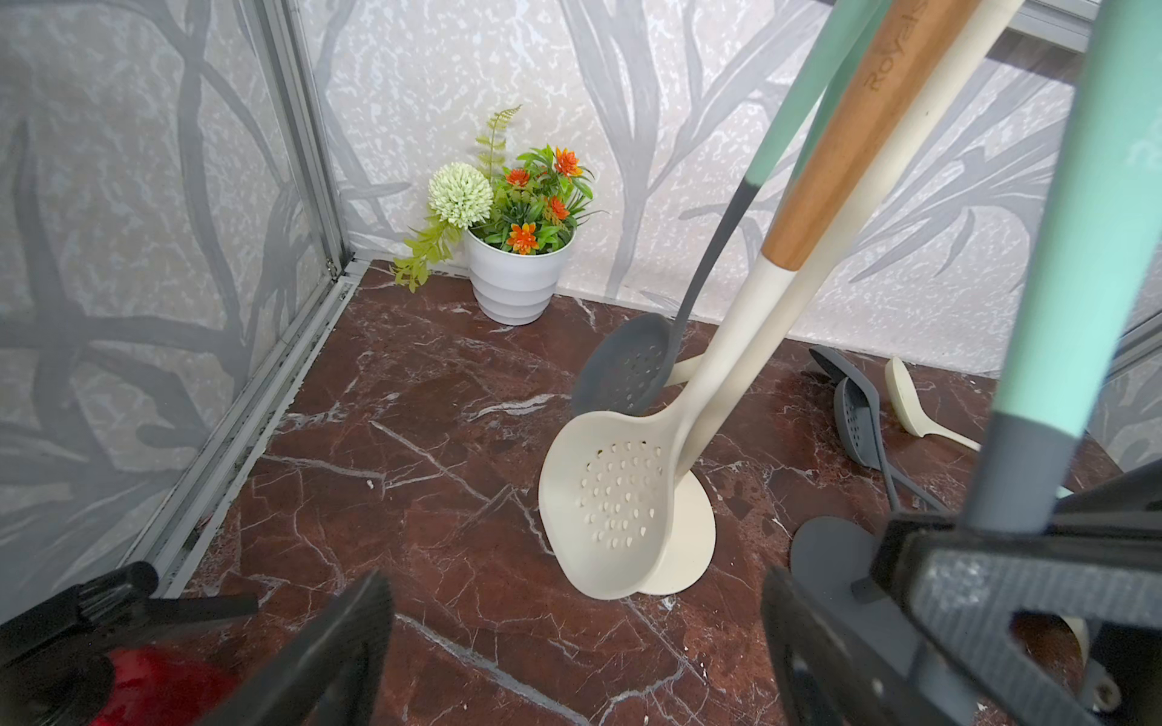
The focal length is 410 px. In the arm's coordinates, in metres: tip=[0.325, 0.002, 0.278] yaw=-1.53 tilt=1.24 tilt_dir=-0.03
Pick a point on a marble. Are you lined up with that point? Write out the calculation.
Marble: at (393, 482)
Going straight down, the gripper lands at: (492, 716)
Offset right in the picture ≈ -0.112 m
Offset up in the picture ≈ 0.152 m
Picture right, in the arm's axes = (cos(yaw), sin(yaw)) = (cos(-1.53), sin(-1.53)) = (0.041, -0.999)
Picture up, in the arm's axes = (-sin(yaw), cos(yaw)) = (0.999, 0.041)
Move = offset right × picture right + offset up × picture up = -0.112 × (0.041, -0.999) + 0.152 × (0.999, 0.041) = (0.147, 0.118) m
Target = tip + move = (0.325, 0.002) + (0.147, 0.118) = (0.472, 0.120) m
Distance to move = √(0.147² + 0.118²) = 0.189 m
Lined up (within 0.02 m)? 0.189 ≥ 0.02, so no
